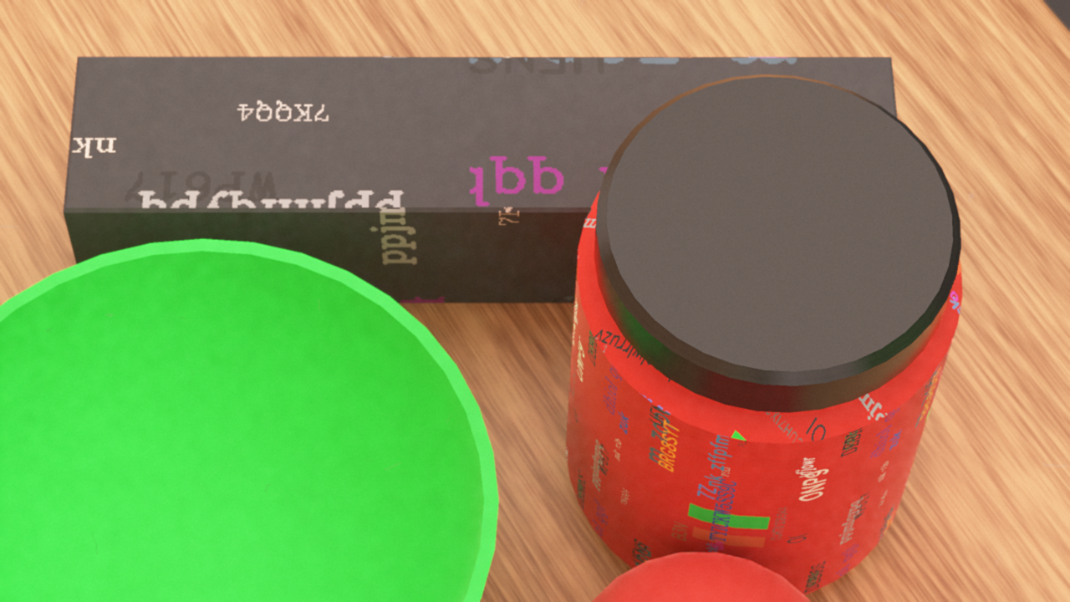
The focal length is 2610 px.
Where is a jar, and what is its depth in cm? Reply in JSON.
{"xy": [760, 327], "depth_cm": 50.1}
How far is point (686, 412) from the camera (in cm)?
51.3
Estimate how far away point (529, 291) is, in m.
0.62
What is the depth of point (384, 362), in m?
0.57
